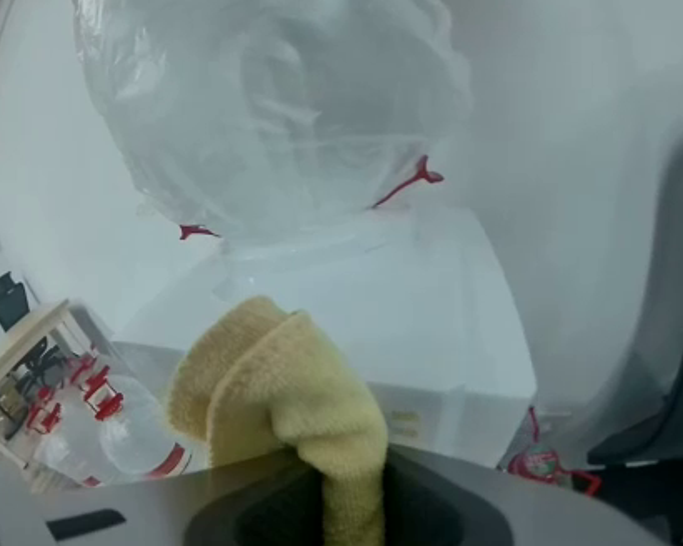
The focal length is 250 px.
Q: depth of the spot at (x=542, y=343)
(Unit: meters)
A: Estimated at 0.333 meters.
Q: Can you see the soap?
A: No.
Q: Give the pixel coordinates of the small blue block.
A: I can't see the small blue block here.
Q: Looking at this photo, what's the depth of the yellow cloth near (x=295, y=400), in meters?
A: The depth is 0.078 meters.
